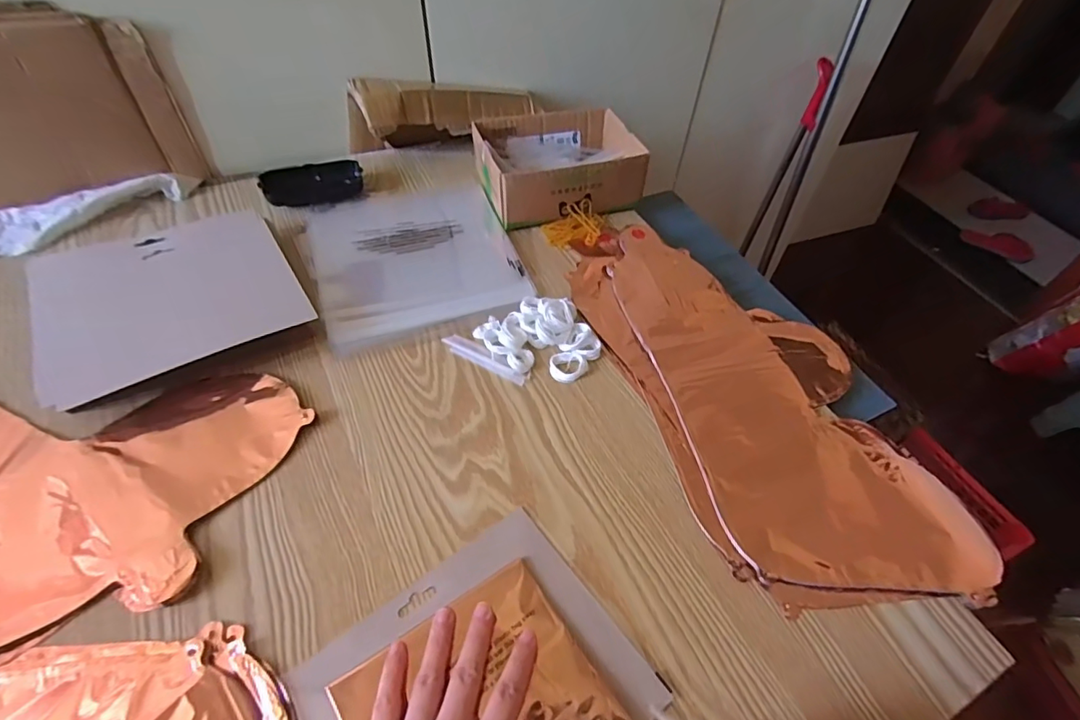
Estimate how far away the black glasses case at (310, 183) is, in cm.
60.6
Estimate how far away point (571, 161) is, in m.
0.613
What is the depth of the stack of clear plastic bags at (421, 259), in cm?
56.9
